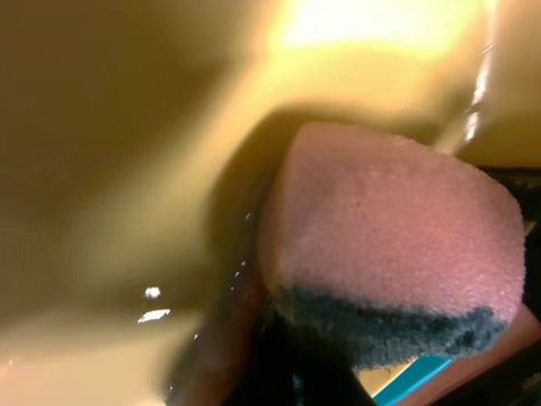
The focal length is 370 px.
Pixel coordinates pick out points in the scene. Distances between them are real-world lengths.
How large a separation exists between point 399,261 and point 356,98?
0.044 meters

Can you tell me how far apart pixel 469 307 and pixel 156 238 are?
0.077m

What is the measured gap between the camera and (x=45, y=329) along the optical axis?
9.6 centimetres

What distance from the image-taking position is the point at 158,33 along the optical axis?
0.233ft

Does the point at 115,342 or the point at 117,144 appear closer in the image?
the point at 117,144

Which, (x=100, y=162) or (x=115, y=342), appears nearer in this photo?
(x=100, y=162)

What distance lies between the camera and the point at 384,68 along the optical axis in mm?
96

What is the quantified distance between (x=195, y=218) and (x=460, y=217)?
0.066 meters

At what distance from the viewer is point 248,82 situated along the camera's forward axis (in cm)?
8.4

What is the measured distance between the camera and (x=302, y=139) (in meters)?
0.092

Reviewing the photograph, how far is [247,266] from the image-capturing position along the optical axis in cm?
10.1

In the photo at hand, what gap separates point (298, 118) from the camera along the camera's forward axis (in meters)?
0.093

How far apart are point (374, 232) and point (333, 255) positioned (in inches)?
0.45

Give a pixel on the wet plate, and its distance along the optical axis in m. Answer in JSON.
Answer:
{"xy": [104, 169], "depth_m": 0.082}

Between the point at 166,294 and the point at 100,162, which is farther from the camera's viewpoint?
the point at 166,294

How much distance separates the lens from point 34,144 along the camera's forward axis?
7.4 centimetres

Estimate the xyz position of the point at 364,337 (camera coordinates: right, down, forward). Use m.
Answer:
(0.021, 0.030, 0.079)

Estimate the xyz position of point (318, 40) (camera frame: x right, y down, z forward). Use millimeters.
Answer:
(11, -38, 85)
